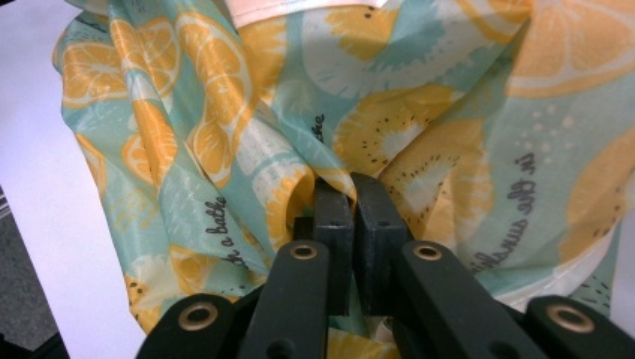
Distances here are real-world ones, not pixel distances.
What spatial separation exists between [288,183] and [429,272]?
0.136ft

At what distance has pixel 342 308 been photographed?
0.256 ft

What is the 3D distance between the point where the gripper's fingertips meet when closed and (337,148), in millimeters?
19

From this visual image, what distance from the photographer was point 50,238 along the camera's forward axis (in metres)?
0.126

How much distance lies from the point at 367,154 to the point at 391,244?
0.114ft

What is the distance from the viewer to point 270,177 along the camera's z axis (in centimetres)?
8.7

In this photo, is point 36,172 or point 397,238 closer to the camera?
point 397,238

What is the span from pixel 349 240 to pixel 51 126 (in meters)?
0.164

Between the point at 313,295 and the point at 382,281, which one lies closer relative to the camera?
the point at 313,295

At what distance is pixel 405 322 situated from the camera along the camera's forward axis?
2.72 inches

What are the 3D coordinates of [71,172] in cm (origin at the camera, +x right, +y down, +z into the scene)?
(-10.8, -0.3, 14.2)

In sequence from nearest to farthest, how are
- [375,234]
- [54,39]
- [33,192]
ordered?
[375,234] → [33,192] → [54,39]

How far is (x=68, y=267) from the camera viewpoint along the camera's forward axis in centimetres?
12.2

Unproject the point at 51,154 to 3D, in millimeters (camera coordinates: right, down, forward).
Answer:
(-122, -11, 148)

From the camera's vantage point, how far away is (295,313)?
0.052m

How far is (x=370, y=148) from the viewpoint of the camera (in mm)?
101

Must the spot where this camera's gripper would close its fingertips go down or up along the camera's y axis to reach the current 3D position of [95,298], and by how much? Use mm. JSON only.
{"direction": "down", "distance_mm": 39}

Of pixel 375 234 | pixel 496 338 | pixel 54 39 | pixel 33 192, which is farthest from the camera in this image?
pixel 54 39

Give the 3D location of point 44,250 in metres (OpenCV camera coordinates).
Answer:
(-0.105, 0.027, 0.124)

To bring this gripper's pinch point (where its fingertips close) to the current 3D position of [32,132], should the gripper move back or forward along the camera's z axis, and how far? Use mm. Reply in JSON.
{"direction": "forward", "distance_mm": 44}

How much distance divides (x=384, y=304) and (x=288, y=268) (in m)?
0.029

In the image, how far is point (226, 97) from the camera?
97mm

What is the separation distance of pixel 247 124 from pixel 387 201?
0.044 metres

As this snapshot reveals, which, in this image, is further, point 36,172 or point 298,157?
point 36,172

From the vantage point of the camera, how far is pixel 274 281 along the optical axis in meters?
0.059

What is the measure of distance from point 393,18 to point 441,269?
0.060 meters

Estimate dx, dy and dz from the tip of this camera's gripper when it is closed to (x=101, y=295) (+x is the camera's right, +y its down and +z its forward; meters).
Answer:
(-0.091, 0.038, 0.010)
